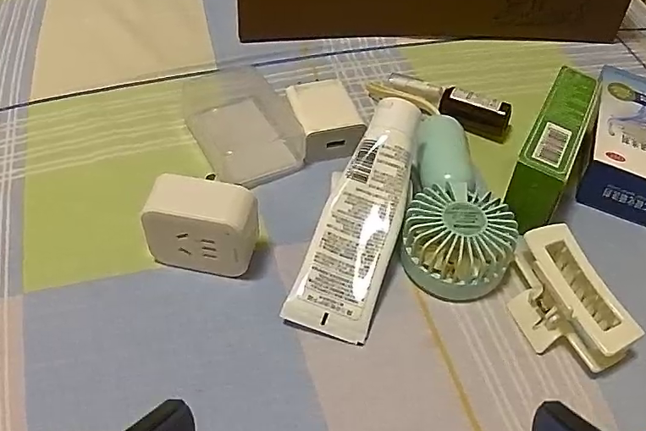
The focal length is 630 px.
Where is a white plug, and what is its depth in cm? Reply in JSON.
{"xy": [200, 224], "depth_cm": 31.6}
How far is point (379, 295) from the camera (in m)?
0.344
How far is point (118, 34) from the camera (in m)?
0.471
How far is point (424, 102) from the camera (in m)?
0.428
